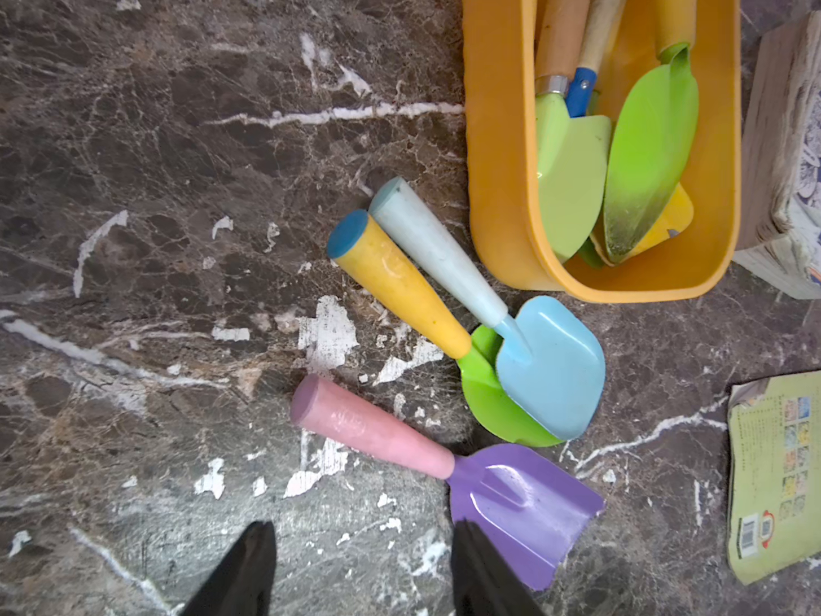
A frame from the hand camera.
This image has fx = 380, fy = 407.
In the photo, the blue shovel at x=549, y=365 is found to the right of the gripper.
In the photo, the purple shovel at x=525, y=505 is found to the right of the gripper.
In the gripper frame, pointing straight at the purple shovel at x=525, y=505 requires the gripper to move down.
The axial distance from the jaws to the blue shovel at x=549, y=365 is 15.0 cm.
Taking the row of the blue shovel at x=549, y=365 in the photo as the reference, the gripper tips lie below it.
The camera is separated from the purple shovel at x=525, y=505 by 23.5 cm.
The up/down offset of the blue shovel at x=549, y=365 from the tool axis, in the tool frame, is 4.6 cm down.
